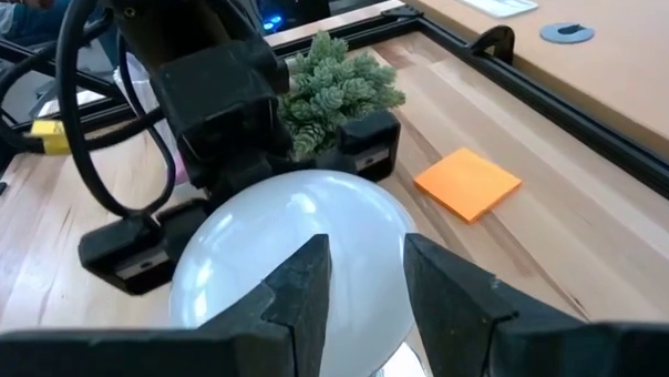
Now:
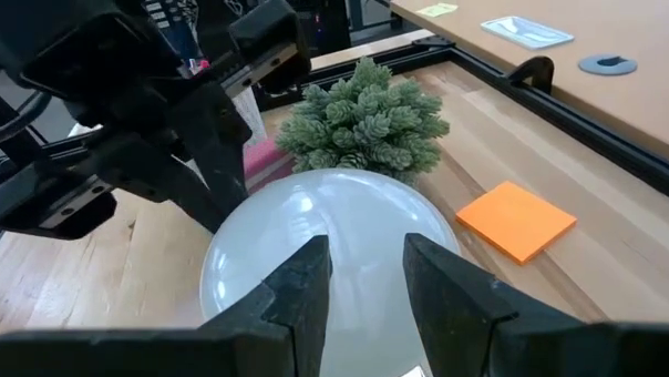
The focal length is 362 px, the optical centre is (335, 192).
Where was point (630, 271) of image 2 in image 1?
[565, 226]
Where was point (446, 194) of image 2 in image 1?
[407, 162]
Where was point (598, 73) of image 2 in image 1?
[558, 42]
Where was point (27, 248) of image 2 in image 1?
[6, 223]
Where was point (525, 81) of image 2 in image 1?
[487, 51]
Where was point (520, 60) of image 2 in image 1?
[482, 29]
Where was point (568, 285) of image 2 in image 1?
[510, 241]
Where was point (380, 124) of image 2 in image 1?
[334, 96]
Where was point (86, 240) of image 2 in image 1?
[63, 215]
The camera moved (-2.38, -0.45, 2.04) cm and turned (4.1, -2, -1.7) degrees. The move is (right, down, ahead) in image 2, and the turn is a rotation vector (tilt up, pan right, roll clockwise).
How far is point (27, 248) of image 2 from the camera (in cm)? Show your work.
Same point in image 1: (6, 223)
Lens distortion: small
Corrected for the turn = (6, 223) rotated by (-4.1, 2, 1.7) degrees = (25, 239)
Shift in y = 239 - 248 = -9 px, too small to triangulate
Depth by eye ≈ 42.9 cm
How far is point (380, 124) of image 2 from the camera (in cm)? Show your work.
Same point in image 1: (334, 96)
Lens distortion: small
Corrected for the turn = (334, 96) rotated by (-4.1, 2, 1.7) degrees = (349, 123)
Shift in x = 349 - 380 = -31 px
Pixels from centre = 349 - 335 = 14 px
Depth = (focal length × move right - pixels from centre × move ahead) / shift = (362 × (-2.38) - 14 × 2.04) / (-31) = (-861.56 - 28.56) / (-31) = -890.12 / (-31) = 28.7 cm
